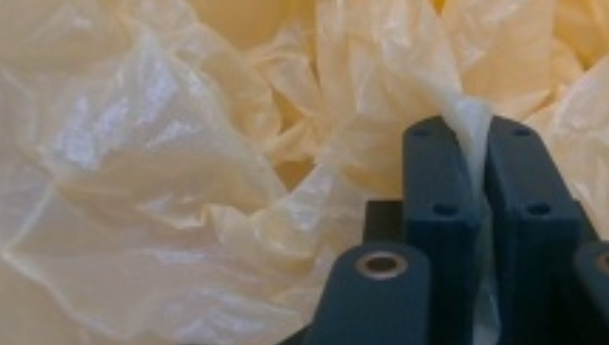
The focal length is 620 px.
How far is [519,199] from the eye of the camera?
7.9 cm

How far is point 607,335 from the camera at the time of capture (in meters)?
0.060

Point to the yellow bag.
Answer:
[154,7]

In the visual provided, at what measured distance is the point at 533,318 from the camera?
78 mm

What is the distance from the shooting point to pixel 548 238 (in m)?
0.075

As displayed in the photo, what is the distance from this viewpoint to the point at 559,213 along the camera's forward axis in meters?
0.075

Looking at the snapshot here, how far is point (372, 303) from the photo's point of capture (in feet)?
0.217

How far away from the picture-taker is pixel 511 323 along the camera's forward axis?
0.262 feet
